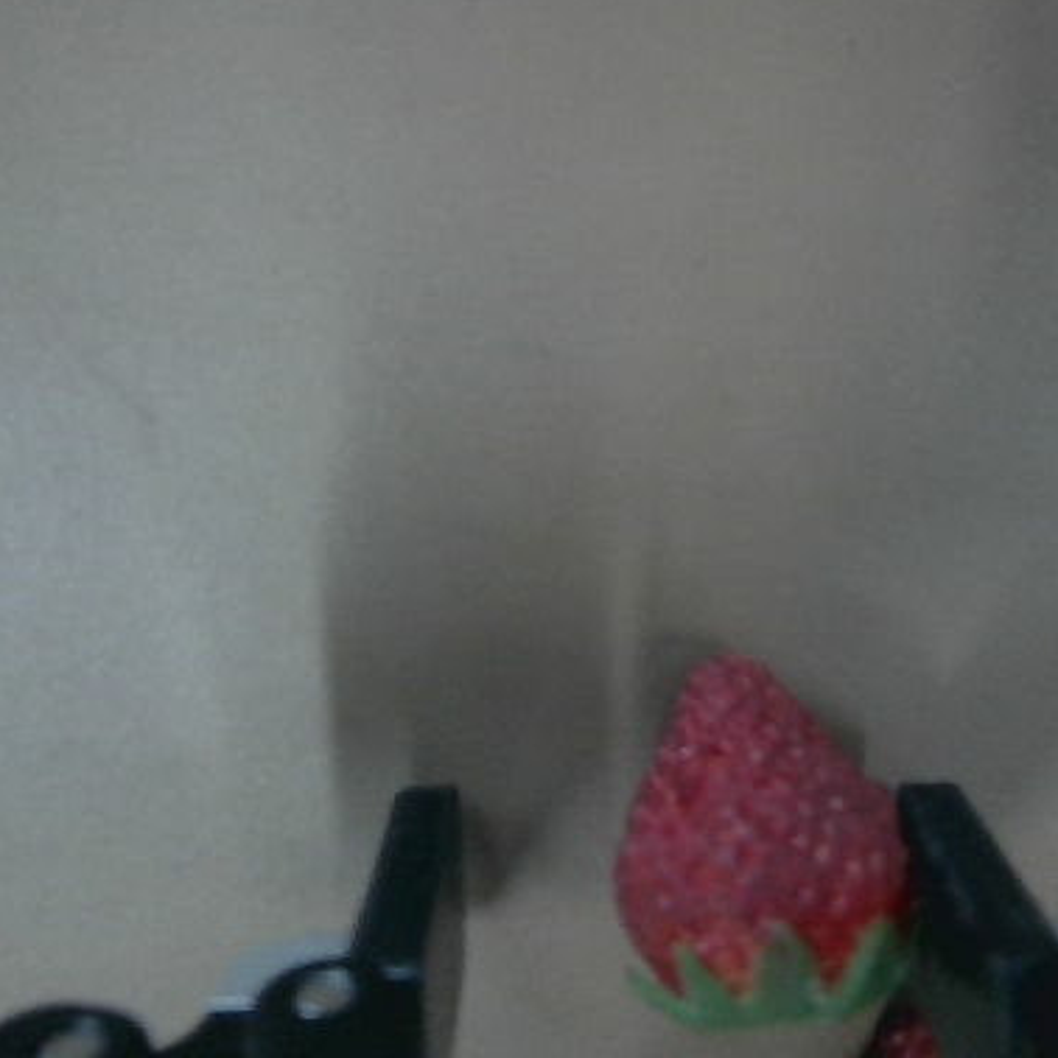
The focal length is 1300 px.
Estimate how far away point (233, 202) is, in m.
0.14
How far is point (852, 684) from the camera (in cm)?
15.5
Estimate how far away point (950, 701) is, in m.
0.16
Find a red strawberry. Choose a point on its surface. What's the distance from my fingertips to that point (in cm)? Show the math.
Where the fingertips would meet: pixel (676, 858), depth ≈ 16.0 cm
Red strawberry: pixel (762, 905), depth ≈ 12.9 cm
Forward = object depth − fingertip depth = 12.9 − 16.0 = -3.1 cm
Right of the fingertips ≈ 0.6 cm
Down from the fingertips ≈ -0.7 cm
Total distance = √(forward² + right² + down²) = √((-3.1)² + 0.6² + (-0.7)²) = 3.2 cm
